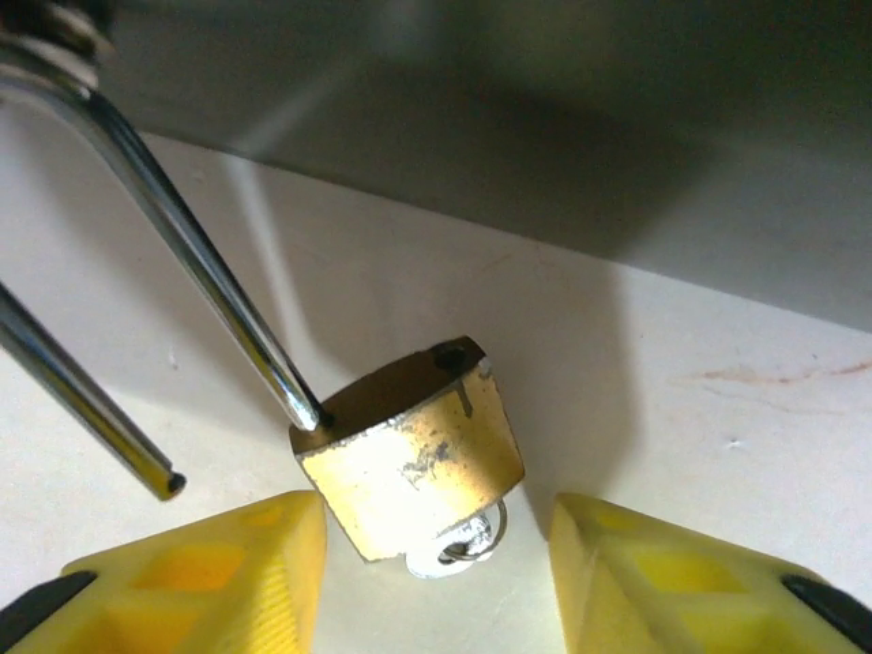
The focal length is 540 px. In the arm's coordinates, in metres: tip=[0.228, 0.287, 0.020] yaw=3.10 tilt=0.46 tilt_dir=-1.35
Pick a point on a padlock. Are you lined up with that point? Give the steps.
Padlock: pixel (410, 457)
Where the gripper would land: (440, 518)
Gap right in the image ≈ -0.002 m
Gap up in the image ≈ 0.016 m
Image right, in the arm's axes = (cos(yaw), sin(yaw)) = (cos(3.10), sin(3.10)) = (-0.999, 0.042)
Image up, in the arm's axes = (-sin(yaw), cos(yaw)) = (-0.042, -0.999)
Move = gap right × image right + gap up × image up = -0.002 × (-0.999, 0.042) + 0.016 × (-0.042, -0.999) = (0.001, -0.016) m
Target = tip + move = (0.228, 0.287) + (0.001, -0.016) = (0.229, 0.271) m
Length of the move = √(0.001² + (-0.016)²) = 0.016 m
Lined up (within 0.02 m)? 0.016 < 0.02, so yes
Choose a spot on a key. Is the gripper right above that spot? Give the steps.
Key: pixel (457, 549)
Where the gripper would land: (440, 518)
Gap right in the image ≈ 0.003 m
Gap up in the image ≈ -0.004 m
Image right, in the arm's axes = (cos(yaw), sin(yaw)) = (cos(3.10), sin(3.10)) = (-0.999, 0.042)
Image up, in the arm's axes = (-sin(yaw), cos(yaw)) = (-0.042, -0.999)
Move = gap right × image right + gap up × image up = 0.003 × (-0.999, 0.042) + (-0.004) × (-0.042, -0.999) = (-0.003, 0.004) m
Target = tip + move = (0.228, 0.287) + (-0.003, 0.004) = (0.225, 0.291) m
Length of the move = √((-0.003)² + 0.004²) = 0.005 m
Lined up (within 0.02 m)? 0.005 < 0.02, so yes
